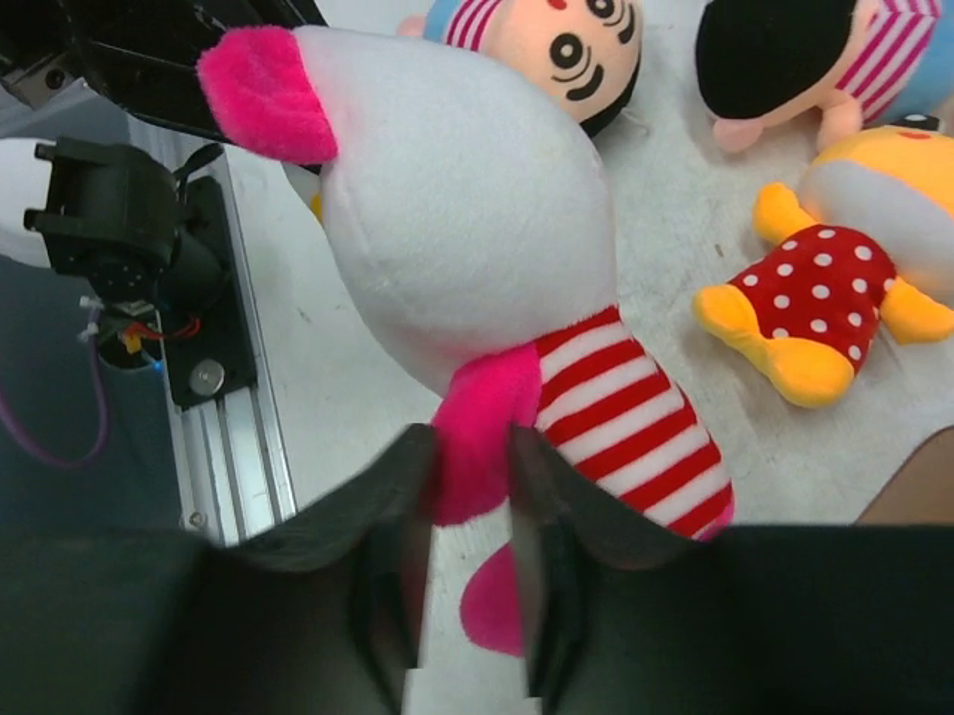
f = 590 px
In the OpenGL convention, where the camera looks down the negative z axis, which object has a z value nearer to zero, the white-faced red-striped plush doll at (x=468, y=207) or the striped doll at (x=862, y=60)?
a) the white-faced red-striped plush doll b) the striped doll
a
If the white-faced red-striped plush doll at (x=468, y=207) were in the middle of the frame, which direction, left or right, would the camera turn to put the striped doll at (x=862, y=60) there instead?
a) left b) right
b
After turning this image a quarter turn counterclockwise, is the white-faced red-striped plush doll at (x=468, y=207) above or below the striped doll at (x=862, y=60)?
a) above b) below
b
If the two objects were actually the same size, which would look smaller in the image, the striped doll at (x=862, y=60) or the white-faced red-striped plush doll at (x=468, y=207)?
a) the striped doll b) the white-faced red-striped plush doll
a
